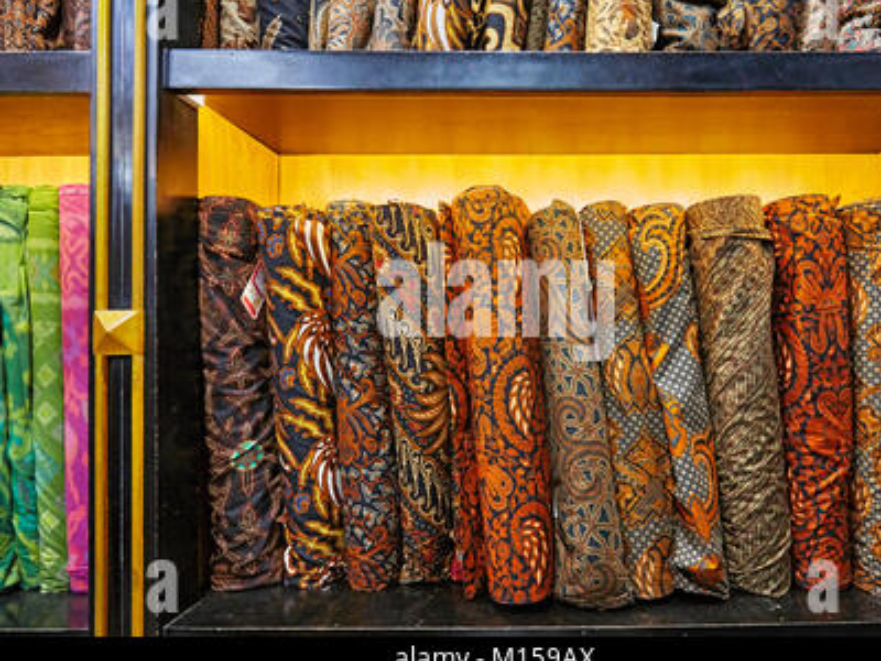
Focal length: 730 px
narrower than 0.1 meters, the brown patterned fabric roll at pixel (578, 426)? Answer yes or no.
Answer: Yes.
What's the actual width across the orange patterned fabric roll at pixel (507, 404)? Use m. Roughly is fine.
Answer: 0.10 meters.
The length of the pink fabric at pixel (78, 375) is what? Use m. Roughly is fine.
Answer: 0.57 meters.
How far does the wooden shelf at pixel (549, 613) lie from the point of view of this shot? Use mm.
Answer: 997 millimeters.
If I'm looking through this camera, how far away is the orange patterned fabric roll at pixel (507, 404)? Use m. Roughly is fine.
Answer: 0.98 meters.
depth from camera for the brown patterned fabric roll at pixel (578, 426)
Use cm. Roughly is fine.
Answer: 99 centimeters.
